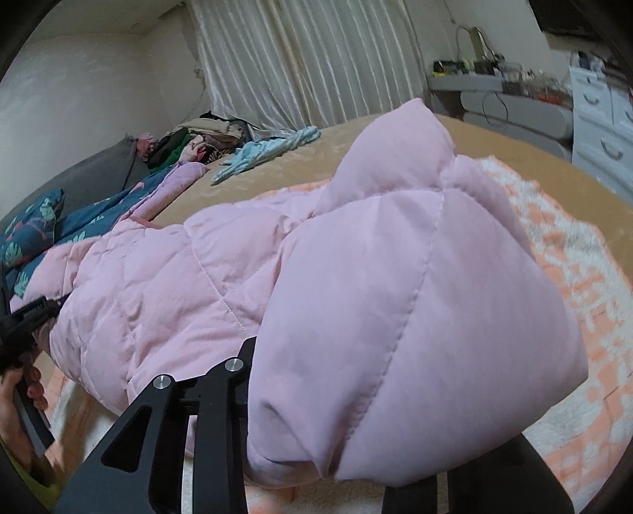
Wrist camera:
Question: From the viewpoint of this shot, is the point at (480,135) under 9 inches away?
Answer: no

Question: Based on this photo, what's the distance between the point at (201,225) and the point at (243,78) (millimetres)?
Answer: 2570

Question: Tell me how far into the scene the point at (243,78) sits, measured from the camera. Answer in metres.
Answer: 1.907

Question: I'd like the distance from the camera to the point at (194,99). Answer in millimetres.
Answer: 2069

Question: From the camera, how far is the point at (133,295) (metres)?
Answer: 0.149

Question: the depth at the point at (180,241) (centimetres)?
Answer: 19.5

